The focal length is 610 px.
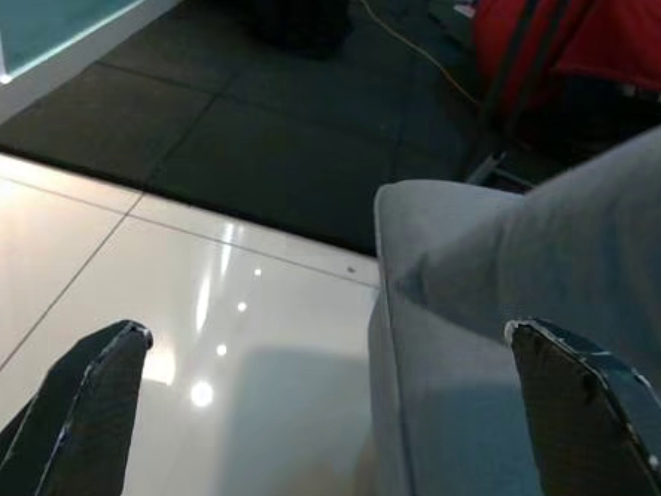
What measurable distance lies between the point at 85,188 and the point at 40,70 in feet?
1.179

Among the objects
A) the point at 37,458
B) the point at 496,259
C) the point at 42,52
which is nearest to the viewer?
the point at 37,458

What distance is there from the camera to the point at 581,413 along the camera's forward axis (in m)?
0.087

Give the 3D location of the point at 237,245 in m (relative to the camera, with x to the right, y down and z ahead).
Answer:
(-0.172, -0.006, 1.137)

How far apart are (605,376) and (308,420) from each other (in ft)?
2.707

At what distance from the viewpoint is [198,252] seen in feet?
3.602

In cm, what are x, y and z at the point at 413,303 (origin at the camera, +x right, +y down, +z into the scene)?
(7.3, 4.9, 55.2)

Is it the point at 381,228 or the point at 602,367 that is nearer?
the point at 602,367

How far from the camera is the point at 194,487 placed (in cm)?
76.2

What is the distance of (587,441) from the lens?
0.278ft

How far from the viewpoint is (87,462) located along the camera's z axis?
0.260 feet

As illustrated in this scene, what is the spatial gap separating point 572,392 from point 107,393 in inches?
2.67

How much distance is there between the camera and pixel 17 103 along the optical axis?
128.7 centimetres

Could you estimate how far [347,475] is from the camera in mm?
826

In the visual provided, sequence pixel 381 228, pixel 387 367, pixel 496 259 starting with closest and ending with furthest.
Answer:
pixel 496 259 → pixel 387 367 → pixel 381 228

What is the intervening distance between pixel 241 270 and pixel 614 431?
1.026 m

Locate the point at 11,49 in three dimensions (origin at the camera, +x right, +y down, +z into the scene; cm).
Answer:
(-64.6, -40.1, 123.3)

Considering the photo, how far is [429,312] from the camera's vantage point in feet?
1.754

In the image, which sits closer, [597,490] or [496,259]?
[597,490]

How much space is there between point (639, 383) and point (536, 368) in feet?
0.064

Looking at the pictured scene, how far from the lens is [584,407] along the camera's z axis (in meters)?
0.087

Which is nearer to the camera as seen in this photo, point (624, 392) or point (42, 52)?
point (624, 392)

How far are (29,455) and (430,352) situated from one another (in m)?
0.453
